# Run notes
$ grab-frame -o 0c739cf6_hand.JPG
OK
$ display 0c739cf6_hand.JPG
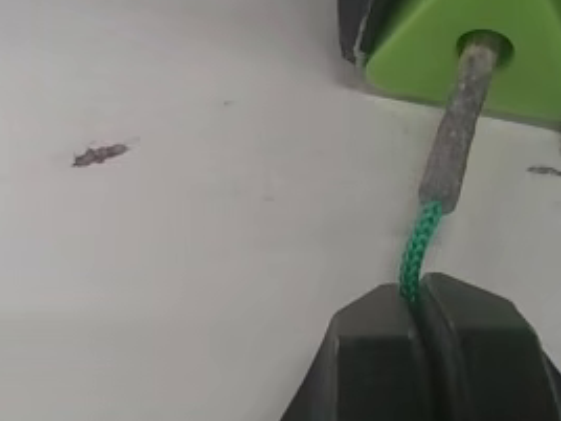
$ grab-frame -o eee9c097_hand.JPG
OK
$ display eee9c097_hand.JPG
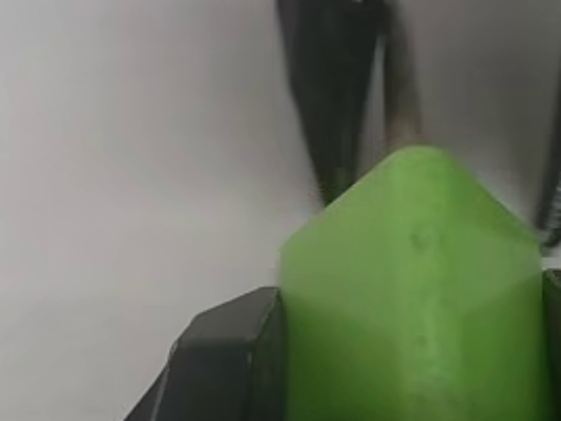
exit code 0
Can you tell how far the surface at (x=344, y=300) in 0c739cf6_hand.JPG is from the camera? The distance from the camera to the surface at (x=344, y=300) in 0c739cf6_hand.JPG comes out to 0.100 metres.
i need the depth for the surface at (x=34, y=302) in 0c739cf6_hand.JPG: The surface at (x=34, y=302) in 0c739cf6_hand.JPG is at a depth of 0.103 metres.
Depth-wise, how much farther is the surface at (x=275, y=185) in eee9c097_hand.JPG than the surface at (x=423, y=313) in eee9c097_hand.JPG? Relative to the surface at (x=423, y=313) in eee9c097_hand.JPG, the surface at (x=275, y=185) in eee9c097_hand.JPG is further back by 0.033 metres.
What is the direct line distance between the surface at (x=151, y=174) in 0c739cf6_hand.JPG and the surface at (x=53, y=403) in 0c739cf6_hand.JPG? Between the surface at (x=151, y=174) in 0c739cf6_hand.JPG and the surface at (x=53, y=403) in 0c739cf6_hand.JPG, the distance is 0.032 metres.
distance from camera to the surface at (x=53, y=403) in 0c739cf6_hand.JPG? Seen from the camera, the surface at (x=53, y=403) in 0c739cf6_hand.JPG lies at a depth of 0.096 metres.
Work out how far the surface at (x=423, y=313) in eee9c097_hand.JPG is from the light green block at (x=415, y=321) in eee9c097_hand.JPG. The distance from the surface at (x=423, y=313) in eee9c097_hand.JPG to the light green block at (x=415, y=321) in eee9c097_hand.JPG is 0.001 metres.
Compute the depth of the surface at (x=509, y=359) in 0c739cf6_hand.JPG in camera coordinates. Looking through the camera, the surface at (x=509, y=359) in 0c739cf6_hand.JPG is about 0.071 metres away.
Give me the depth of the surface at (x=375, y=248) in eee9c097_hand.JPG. Measured from the camera, the surface at (x=375, y=248) in eee9c097_hand.JPG is 0.083 metres away.
